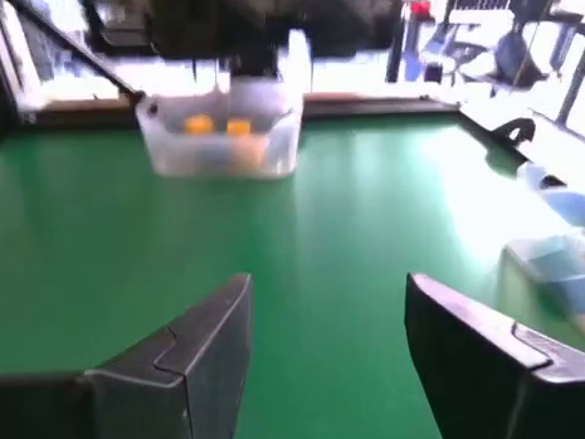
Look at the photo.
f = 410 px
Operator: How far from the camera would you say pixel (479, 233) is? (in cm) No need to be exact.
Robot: roughly 43 centimetres
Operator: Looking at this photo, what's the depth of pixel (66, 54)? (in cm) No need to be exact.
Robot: roughly 57 centimetres
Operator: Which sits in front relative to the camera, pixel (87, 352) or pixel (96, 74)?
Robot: pixel (87, 352)
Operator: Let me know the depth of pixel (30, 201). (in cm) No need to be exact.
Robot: roughly 46 centimetres
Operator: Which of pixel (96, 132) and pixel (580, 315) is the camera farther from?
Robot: pixel (96, 132)
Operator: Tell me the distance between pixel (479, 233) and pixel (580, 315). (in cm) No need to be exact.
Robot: roughly 13 centimetres
